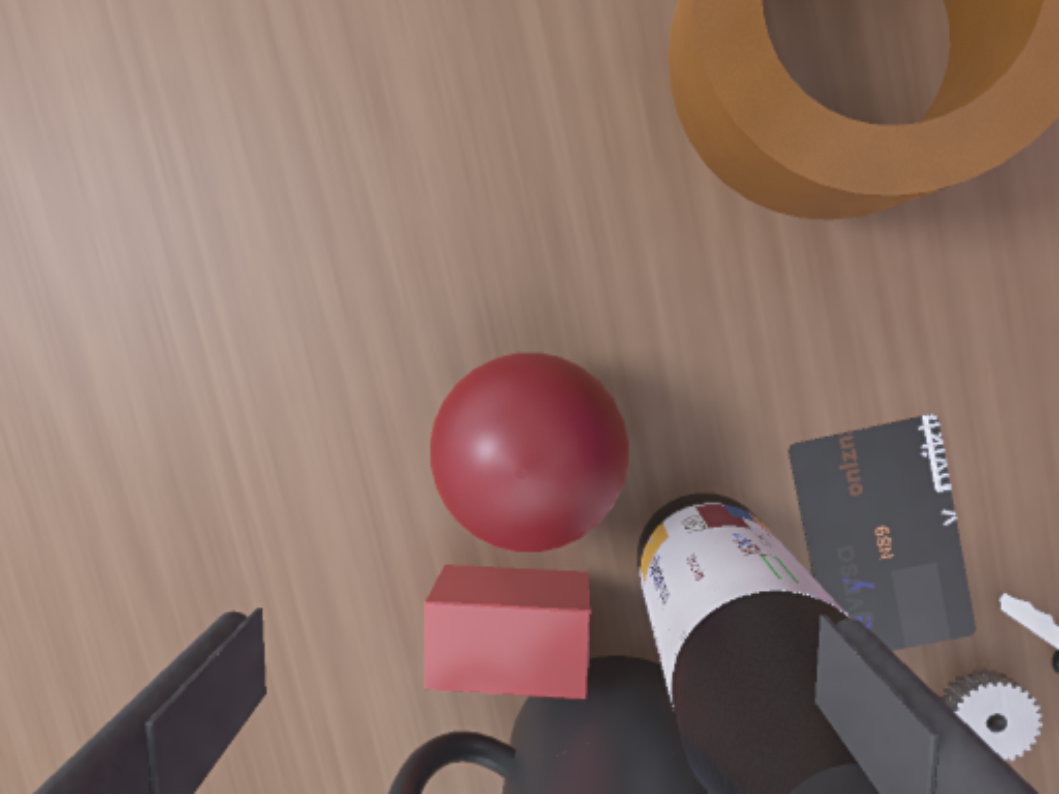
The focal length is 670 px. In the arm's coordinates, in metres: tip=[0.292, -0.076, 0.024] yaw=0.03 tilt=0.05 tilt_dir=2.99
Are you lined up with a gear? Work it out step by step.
Gear: at (995, 710)
Spot straight below the gripper: (552, 525)
Offset right in the image: about 0.161 m
Offset up in the image: about -0.082 m
Image right, in the arm's axes = (cos(yaw), sin(yaw)) = (cos(0.03), sin(0.03)) = (1.000, 0.030)
Image up, in the arm's axes = (-sin(yaw), cos(yaw)) = (-0.030, 1.000)
Move = offset right * image right + offset up * image up = 0.161 * (1.000, 0.030) + (-0.082) * (-0.030, 1.000) = (0.163, -0.077) m
New position = tip + move = (0.292, -0.076) + (0.163, -0.077) = (0.455, -0.153) m
Length of the move = sqrt(0.163^2 + (-0.077)^2) = 0.180 m
Lined up (within 0.02 m)? 0.180 >= 0.02, so no
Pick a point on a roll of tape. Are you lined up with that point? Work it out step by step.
Roll of tape: at (844, 156)
Spot straight below the gripper: (552, 525)
Offset right in the image: about 0.082 m
Offset up in the image: about 0.107 m
Image right, in the arm's axes = (cos(yaw), sin(yaw)) = (cos(0.03), sin(0.03)) = (1.000, 0.030)
Image up, in the arm's axes = (-sin(yaw), cos(yaw)) = (-0.030, 1.000)
Move = offset right * image right + offset up * image up = 0.082 * (1.000, 0.030) + 0.107 * (-0.030, 1.000) = (0.079, 0.109) m
New position = tip + move = (0.292, -0.076) + (0.079, 0.109) = (0.371, 0.033) m
Length of the move = sqrt(0.079^2 + 0.109^2) = 0.135 m
Lined up (within 0.02 m)? 0.135 >= 0.02, so no
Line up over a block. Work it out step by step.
Block: at (507, 631)
Spot straight below the gripper: (552, 525)
Offset right in the image: about -0.015 m
Offset up in the image: about -0.045 m
Image right, in the arm's axes = (cos(yaw), sin(yaw)) = (cos(0.03), sin(0.03)) = (1.000, 0.030)
Image up, in the arm's axes = (-sin(yaw), cos(yaw)) = (-0.030, 1.000)
Move = offset right * image right + offset up * image up = -0.015 * (1.000, 0.030) + (-0.045) * (-0.030, 1.000) = (-0.014, -0.045) m
New position = tip + move = (0.292, -0.076) + (-0.014, -0.045) = (0.278, -0.121) m
Length of the move = sqrt((-0.014)^2 + (-0.045)^2) = 0.047 m
Lined up already (within 0.02 m)? 0.047 >= 0.02, so no
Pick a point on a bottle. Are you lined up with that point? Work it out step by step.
Bottle: at (741, 652)
Spot straight below the gripper: (552, 525)
Offset right in the image: about 0.043 m
Offset up in the image: about -0.010 m
Image right, in the arm's axes = (cos(yaw), sin(yaw)) = (cos(0.03), sin(0.03)) = (1.000, 0.030)
Image up, in the arm's axes = (-sin(yaw), cos(yaw)) = (-0.030, 1.000)
Move = offset right * image right + offset up * image up = 0.043 * (1.000, 0.030) + (-0.010) * (-0.030, 1.000) = (0.043, -0.009) m
New position = tip + move = (0.292, -0.076) + (0.043, -0.009) = (0.335, -0.085) m
Length of the move = sqrt(0.043^2 + (-0.009)^2) = 0.044 m
Lined up (within 0.02 m)? 0.044 >= 0.02, so no
